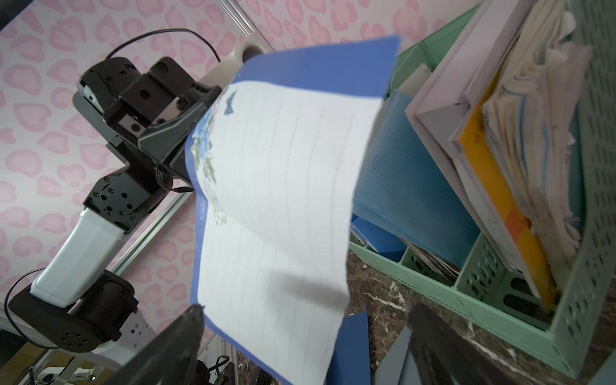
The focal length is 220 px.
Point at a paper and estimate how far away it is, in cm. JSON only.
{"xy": [276, 199], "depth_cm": 7.6}
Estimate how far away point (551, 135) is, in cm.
15.4
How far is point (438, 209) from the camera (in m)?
0.278
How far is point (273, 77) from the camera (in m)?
0.076
